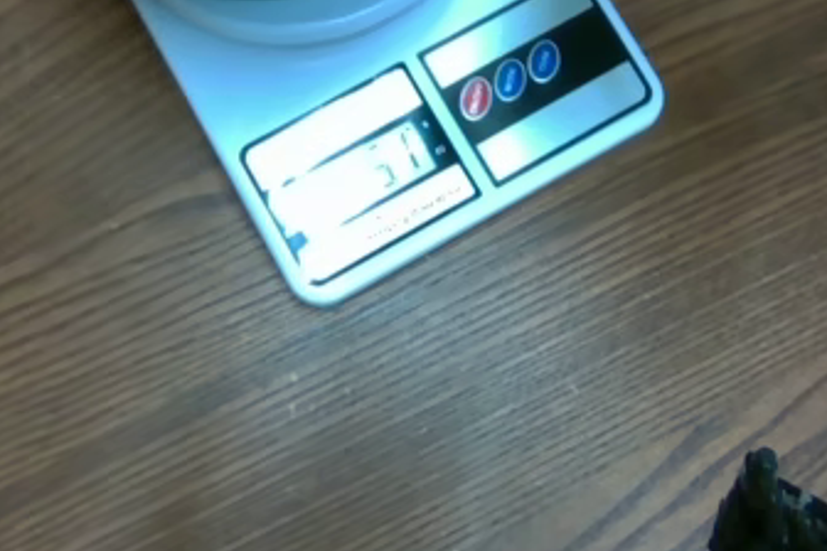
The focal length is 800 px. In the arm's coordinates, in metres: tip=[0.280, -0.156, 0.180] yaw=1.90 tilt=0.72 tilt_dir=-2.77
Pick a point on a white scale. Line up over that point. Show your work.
White scale: at (402, 97)
Where the gripper would land: (361, 468)
Gap right in the picture ≈ 0.014 m
Gap up in the picture ≈ 0.127 m
Picture right, in the arm's axes = (cos(yaw), sin(yaw)) = (cos(1.90), sin(1.90)) = (-0.323, 0.946)
Picture up, in the arm's axes = (-sin(yaw), cos(yaw)) = (-0.946, -0.323)
Move = gap right × picture right + gap up × picture up = 0.014 × (-0.323, 0.946) + 0.127 × (-0.946, -0.323) = (-0.125, -0.028) m
Target = tip + move = (0.280, -0.156) + (-0.125, -0.028) = (0.155, -0.184) m
Length of the move = √((-0.125)² + (-0.028)²) = 0.128 m
Lined up to begin with (within 0.02 m)? 0.128 ≥ 0.02, so no
